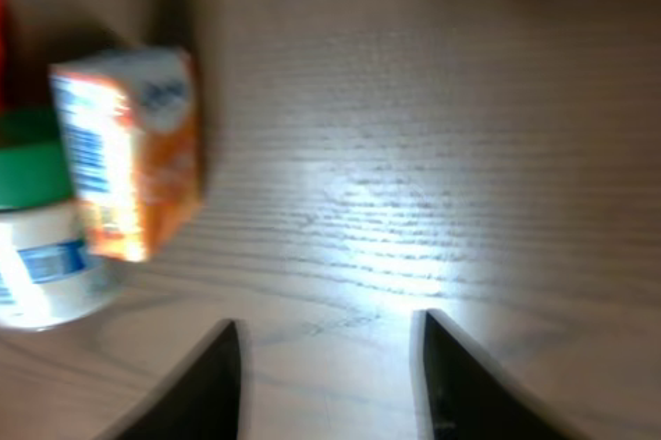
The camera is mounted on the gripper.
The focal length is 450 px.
**In the wrist-mounted camera's picture, how far above or below the tool's aim does the box at (130, 148) appear? I need it in millimetres.**
up by 17 millimetres

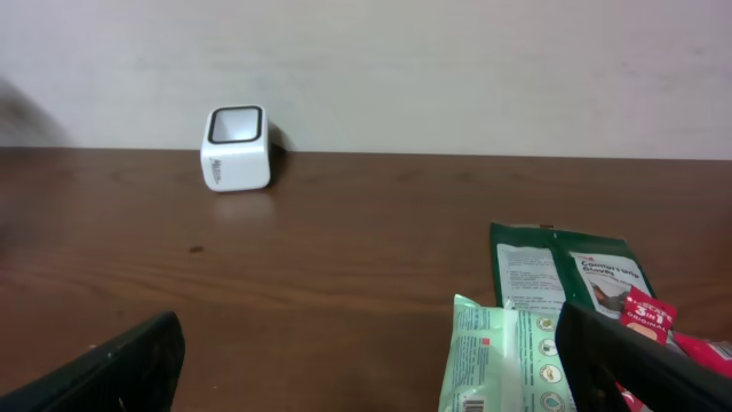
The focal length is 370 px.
**In the wrist-mounted camera's picture, how far above or below the tool's aim does the light green packet at (509, 361) appear?
A. up by 126 millimetres B. down by 126 millimetres**
B.

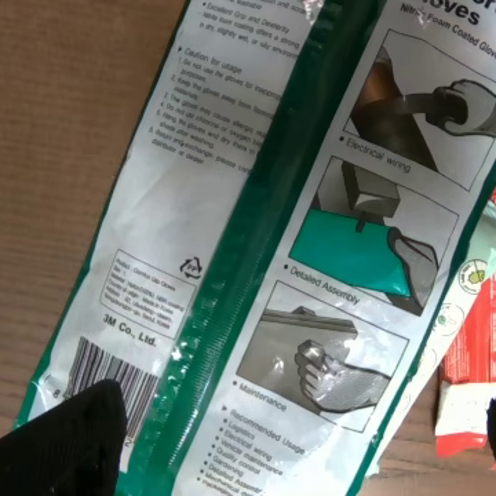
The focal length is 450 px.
**In the wrist-mounted camera's picture, how far above or below the tool's aim does the glove packet at (412, 207) appear? I need it in millimetres.**
up by 19 millimetres

